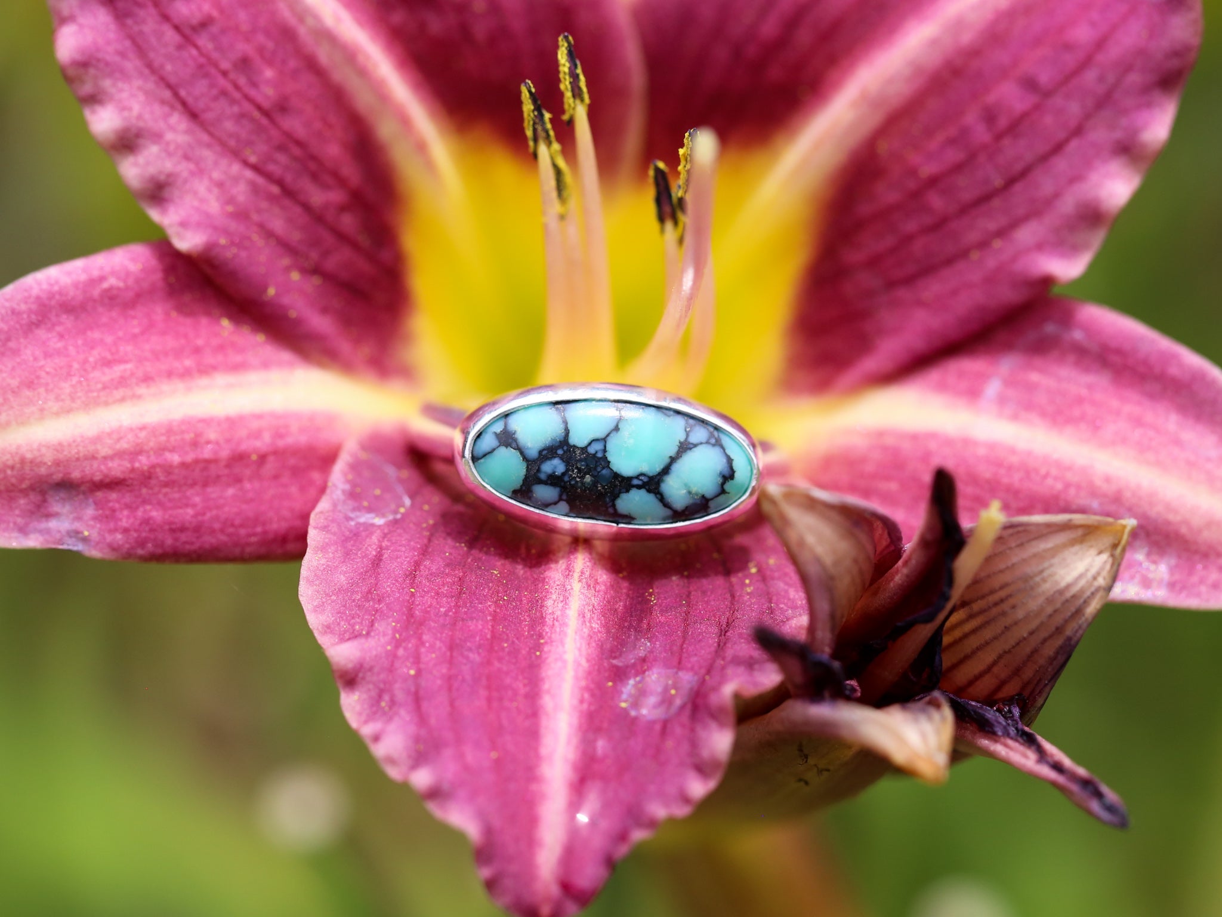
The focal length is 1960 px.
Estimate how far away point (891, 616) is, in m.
0.13
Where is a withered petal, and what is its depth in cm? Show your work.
Position in the image: (830, 754)
Edge pixels: (698, 811), (952, 723)
Span in the image = √((952 − 698)² + (811 − 723)²) = 269 px
Actual span ≈ 1.8 cm
Depth = focal length × actual span ÷ span in the image = 1960 × 1.8 ÷ 269 = 13.1 cm
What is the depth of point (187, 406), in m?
0.14
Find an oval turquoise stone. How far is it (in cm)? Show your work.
Position in the image: (613, 462)
Edge pixels: (468, 450), (754, 472)
Span in the image = √((754 − 468)² + (472 − 450)²) = 287 px
Actual span ≈ 2.0 cm
Depth = focal length × actual span ÷ span in the image = 1960 × 2.0 ÷ 287 = 13.7 cm
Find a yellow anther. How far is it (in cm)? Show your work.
Position in the image: (548, 141)
Edge pixels: (523, 82), (567, 209)
Span in the image = √((567 − 523)² + (209 − 82)²) = 134 px
Actual span ≈ 1.0 cm
Depth = focal length × actual span ÷ span in the image = 1960 × 1.0 ÷ 134 = 14.6 cm
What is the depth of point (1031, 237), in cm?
15.5
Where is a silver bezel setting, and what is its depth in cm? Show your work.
Position in the image: (599, 395)
Edge pixels: (454, 446), (758, 476)
Span in the image = √((758 − 454)² + (476 − 446)²) = 305 px
Actual span ≈ 2.1 cm
Depth = focal length × actual span ÷ span in the image = 1960 × 2.1 ÷ 305 = 13.5 cm
